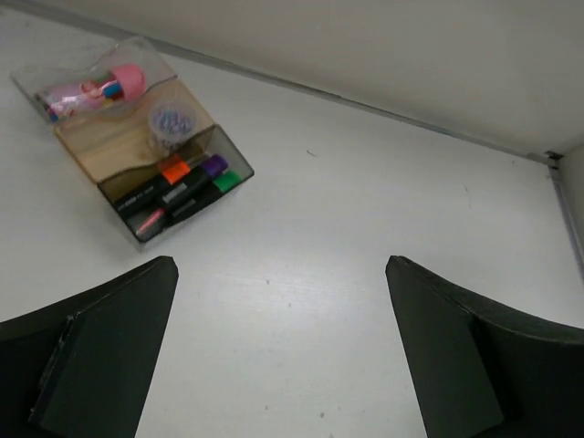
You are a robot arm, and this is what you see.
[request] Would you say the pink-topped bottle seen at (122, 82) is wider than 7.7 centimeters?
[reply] No.
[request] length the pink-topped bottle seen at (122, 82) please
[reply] 12.3 centimeters.
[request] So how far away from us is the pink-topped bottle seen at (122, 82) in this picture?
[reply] 44.7 centimeters.
